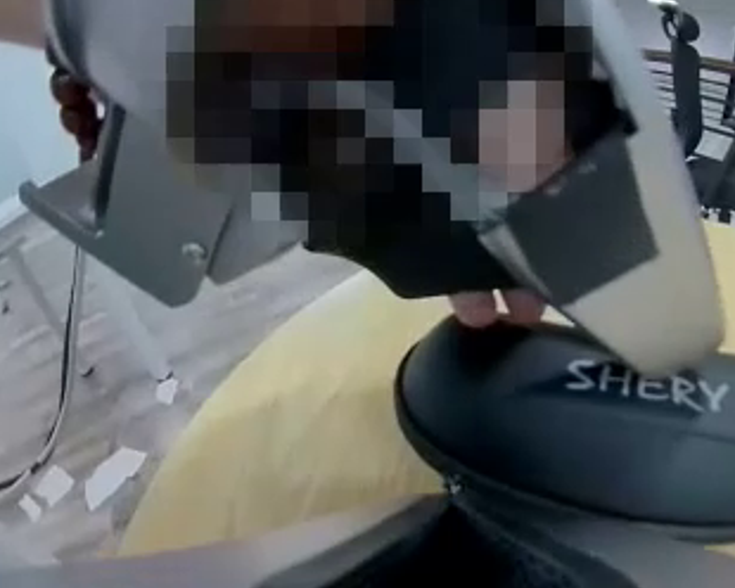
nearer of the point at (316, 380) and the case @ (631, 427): The case @ (631, 427)
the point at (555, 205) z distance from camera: 59mm
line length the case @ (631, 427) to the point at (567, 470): 23mm
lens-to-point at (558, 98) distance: 50mm
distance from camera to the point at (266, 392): 170mm
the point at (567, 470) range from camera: 85mm
